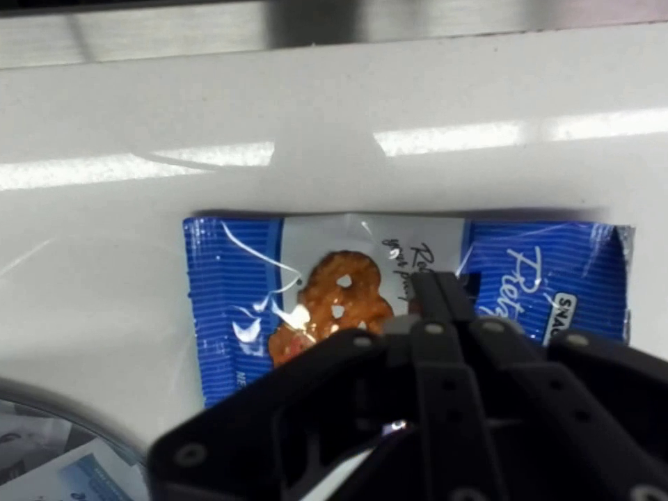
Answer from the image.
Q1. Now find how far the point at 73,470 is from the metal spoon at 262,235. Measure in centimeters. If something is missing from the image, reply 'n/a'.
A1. n/a

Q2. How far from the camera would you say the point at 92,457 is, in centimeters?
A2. About 21.4 cm

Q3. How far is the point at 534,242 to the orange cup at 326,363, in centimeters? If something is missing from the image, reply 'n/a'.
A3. n/a

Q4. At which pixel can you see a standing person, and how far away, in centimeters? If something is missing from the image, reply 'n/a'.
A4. n/a

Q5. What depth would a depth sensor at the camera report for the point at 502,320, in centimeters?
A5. About 12.9 cm

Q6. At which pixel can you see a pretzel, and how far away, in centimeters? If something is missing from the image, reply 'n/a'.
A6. 353,293, 20.2 cm

